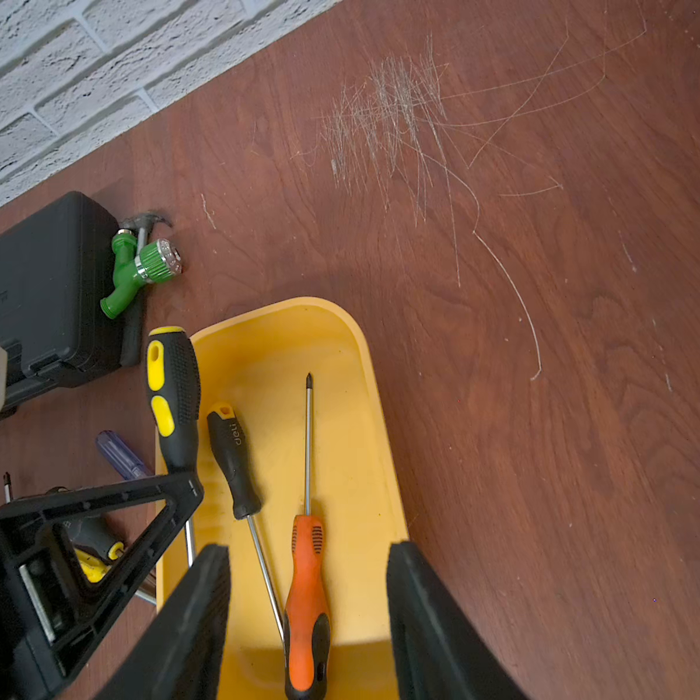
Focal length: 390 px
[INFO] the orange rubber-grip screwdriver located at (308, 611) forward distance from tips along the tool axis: 10 centimeters
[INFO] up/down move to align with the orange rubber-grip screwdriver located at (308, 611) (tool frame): down by 18 centimeters
